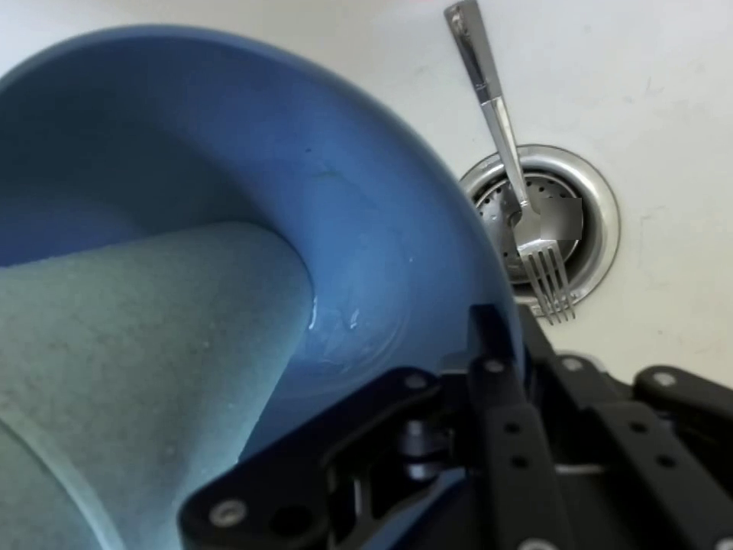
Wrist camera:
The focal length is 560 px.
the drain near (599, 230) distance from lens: 357 mm
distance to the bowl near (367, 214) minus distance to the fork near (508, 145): -144 mm
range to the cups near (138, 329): 121 mm
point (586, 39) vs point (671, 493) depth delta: 237 mm
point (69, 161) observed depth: 185 mm
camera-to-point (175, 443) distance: 113 mm
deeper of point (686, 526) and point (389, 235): point (389, 235)
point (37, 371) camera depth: 98 mm
